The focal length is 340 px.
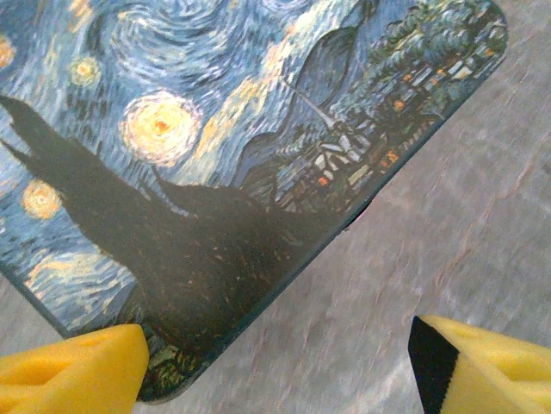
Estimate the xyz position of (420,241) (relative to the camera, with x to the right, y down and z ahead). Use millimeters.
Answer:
(80, 18, 180)

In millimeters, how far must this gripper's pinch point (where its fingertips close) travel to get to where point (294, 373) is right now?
89

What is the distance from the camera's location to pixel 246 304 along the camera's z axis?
0.316 ft

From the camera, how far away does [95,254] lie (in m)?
0.096

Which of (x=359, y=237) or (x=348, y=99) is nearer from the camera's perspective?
(x=348, y=99)

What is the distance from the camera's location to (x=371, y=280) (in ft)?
0.578

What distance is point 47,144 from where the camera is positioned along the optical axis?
98 millimetres

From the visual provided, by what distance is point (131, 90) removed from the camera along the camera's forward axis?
0.101 metres

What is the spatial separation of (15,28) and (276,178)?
0.298 ft

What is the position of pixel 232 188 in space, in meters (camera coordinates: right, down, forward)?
(-0.011, -0.006, 0.099)

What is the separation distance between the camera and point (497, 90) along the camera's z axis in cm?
19.4

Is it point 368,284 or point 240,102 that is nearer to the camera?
point 240,102

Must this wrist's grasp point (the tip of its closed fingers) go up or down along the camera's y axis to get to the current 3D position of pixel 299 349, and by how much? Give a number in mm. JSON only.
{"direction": "down", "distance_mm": 37}

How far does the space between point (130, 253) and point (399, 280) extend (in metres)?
0.137

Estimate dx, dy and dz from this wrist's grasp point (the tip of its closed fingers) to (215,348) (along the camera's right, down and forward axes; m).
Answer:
(-0.017, 0.005, 0.001)

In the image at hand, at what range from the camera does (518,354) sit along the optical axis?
0.069 meters

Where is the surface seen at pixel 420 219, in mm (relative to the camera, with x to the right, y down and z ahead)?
(80, 6, 182)

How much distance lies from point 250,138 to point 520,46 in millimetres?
196

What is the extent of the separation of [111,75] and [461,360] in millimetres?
116

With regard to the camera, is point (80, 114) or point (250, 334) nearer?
point (80, 114)

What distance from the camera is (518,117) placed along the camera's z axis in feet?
0.633

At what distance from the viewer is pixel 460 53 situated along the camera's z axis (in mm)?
110

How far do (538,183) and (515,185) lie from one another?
0.047 ft

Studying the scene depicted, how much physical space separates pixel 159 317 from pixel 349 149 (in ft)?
0.242

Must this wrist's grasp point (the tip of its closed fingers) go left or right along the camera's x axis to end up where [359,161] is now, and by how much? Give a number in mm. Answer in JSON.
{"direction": "right", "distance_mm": 25}
